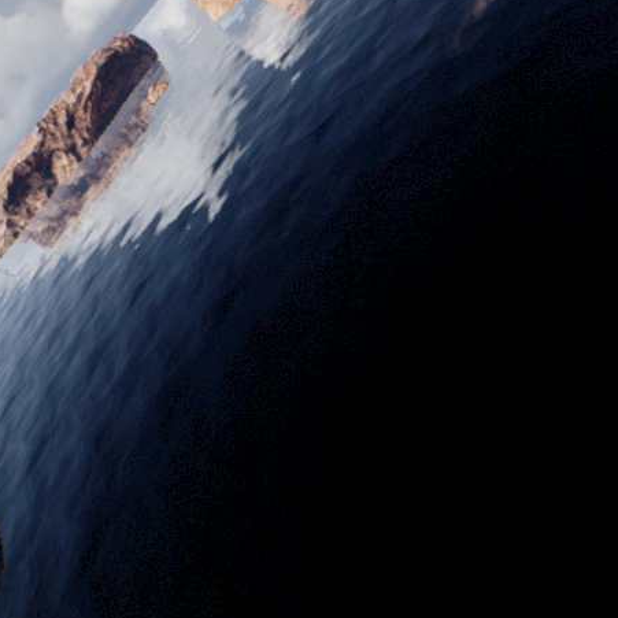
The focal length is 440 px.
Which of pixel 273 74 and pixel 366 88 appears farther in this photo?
pixel 273 74

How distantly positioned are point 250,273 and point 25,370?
158 feet

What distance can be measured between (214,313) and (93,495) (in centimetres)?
1754

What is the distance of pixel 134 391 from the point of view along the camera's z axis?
40.7 meters

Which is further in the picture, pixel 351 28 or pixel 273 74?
pixel 273 74

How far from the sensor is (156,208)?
65.7 meters

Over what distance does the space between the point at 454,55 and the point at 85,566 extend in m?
47.7

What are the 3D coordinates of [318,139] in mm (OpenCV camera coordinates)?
(970, -16631, 42885)

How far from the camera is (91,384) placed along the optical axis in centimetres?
4807

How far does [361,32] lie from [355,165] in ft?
79.4

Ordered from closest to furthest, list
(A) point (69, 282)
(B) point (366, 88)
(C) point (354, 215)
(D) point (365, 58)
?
(C) point (354, 215) → (B) point (366, 88) → (D) point (365, 58) → (A) point (69, 282)

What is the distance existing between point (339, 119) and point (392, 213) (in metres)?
17.3

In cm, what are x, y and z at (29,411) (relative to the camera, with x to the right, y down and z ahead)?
(-3500, 1287, 5608)

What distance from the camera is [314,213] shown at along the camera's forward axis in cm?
3636

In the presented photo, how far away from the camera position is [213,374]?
3389cm

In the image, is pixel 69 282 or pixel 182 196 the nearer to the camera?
pixel 182 196

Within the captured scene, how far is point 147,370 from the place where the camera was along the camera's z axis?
4125 centimetres

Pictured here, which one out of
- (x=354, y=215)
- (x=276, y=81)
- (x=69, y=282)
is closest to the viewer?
(x=354, y=215)

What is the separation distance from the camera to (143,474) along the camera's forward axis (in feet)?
109

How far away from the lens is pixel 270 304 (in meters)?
33.6

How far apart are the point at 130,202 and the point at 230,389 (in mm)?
58361

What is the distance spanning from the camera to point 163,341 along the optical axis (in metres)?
42.1

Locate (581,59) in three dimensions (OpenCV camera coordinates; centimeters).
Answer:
(1627, -1488, 2567)
